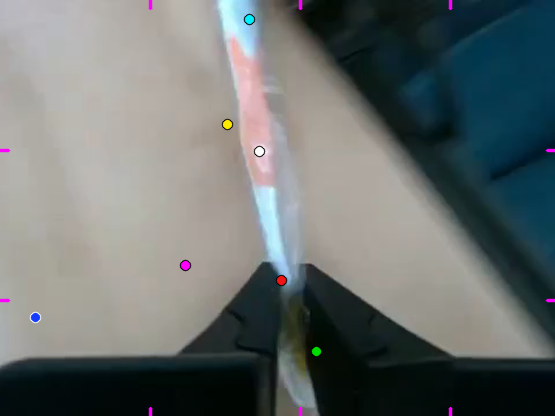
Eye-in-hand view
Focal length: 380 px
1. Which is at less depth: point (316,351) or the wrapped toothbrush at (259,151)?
point (316,351)
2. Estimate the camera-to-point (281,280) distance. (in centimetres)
10.2 cm
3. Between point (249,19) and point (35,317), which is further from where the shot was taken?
point (249,19)
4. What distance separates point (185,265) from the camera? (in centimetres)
11.8 cm
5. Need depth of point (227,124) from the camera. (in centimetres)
13.8 cm
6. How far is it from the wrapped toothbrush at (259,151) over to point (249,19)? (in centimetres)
6.5 cm
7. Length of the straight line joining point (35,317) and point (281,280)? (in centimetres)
7.7 cm
